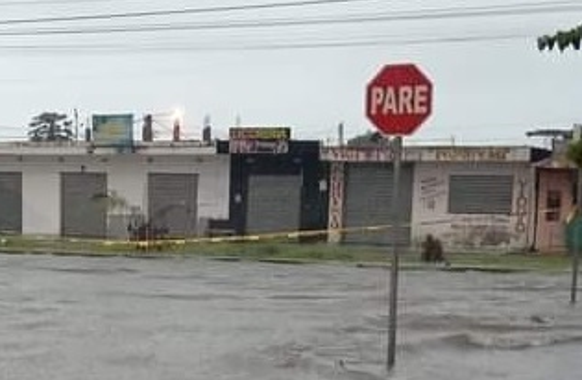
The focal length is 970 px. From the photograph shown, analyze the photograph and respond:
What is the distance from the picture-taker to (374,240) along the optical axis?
3392 centimetres

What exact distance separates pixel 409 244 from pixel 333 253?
6.71m

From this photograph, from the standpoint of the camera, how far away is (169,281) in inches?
692

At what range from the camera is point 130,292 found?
1517 centimetres

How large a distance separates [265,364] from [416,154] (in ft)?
83.0

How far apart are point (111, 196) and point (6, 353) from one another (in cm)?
2659

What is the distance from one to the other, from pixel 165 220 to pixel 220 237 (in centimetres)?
239

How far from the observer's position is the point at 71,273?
1848 centimetres

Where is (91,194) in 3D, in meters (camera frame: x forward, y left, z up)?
(35.69, 7.44, -0.17)

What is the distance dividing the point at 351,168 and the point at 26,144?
477 inches

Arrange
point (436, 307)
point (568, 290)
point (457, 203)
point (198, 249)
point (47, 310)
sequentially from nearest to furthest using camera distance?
point (47, 310) → point (436, 307) → point (568, 290) → point (198, 249) → point (457, 203)

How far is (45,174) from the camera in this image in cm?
3616

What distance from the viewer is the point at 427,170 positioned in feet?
112

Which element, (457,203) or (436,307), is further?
(457,203)

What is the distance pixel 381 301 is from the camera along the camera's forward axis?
15061 millimetres

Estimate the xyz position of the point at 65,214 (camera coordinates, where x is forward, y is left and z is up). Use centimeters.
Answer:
(3603, 851, -95)

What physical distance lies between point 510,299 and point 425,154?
17.6 metres

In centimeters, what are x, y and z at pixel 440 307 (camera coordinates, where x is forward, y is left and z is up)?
(1455, -213, -170)

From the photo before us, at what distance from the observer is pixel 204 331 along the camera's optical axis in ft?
35.5

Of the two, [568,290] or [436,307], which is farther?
[568,290]

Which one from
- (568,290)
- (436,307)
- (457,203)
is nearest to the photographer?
(436,307)

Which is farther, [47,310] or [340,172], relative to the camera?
[340,172]

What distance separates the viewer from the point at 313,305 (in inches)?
557
